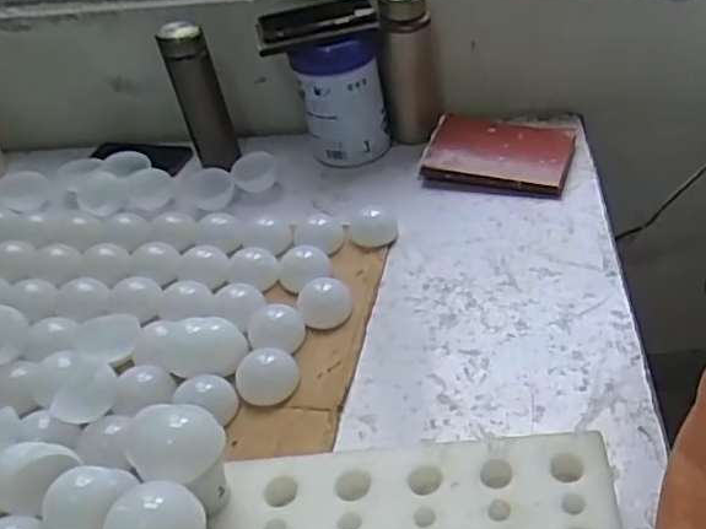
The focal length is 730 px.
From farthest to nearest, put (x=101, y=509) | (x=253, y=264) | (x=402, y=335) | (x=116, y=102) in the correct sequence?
(x=116, y=102) → (x=253, y=264) → (x=402, y=335) → (x=101, y=509)

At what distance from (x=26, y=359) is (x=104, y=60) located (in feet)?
1.699

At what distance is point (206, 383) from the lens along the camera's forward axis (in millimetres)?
829

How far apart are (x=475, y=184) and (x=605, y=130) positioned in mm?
303

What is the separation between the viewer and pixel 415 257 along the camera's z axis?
0.965 metres

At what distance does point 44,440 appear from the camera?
0.806 metres

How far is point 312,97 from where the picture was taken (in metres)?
1.090

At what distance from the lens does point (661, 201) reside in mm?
1221

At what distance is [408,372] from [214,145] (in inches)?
19.53

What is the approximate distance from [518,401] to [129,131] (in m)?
0.848

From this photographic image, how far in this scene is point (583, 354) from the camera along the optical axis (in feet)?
2.620

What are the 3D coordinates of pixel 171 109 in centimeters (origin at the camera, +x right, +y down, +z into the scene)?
(-28.4, -25.0, 124.8)

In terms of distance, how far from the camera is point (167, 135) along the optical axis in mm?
1287

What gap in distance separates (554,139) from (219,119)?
50.0 cm

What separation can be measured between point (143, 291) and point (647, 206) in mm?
832

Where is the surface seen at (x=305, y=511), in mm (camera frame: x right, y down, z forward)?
(-37, 205, 636)

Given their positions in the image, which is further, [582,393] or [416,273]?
[416,273]

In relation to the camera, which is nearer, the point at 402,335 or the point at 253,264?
the point at 402,335

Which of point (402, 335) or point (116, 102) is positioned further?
point (116, 102)

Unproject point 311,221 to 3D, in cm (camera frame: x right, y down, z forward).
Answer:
(-5.2, -5.8, 101.1)

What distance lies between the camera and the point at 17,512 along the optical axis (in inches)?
29.65

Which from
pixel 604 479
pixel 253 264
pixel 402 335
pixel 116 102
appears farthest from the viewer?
pixel 116 102

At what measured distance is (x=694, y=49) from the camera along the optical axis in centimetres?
110.7
